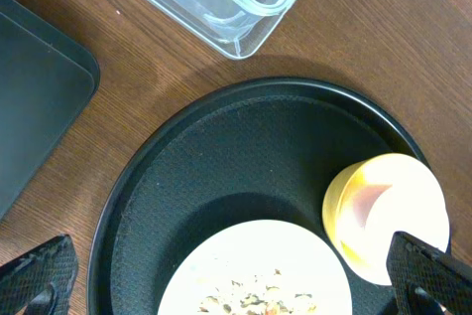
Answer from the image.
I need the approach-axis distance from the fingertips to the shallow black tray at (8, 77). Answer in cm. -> 18.4 centimetres
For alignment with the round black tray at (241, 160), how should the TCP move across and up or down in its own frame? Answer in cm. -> Right: 0.7 centimetres, down: 8.4 centimetres
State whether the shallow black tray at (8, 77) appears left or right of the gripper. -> Left
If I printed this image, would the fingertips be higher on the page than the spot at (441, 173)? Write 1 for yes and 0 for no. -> 0
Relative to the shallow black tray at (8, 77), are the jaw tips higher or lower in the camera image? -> Lower
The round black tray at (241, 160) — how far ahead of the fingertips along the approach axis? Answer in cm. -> 19.7 centimetres
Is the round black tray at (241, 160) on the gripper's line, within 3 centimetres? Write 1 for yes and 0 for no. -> 0
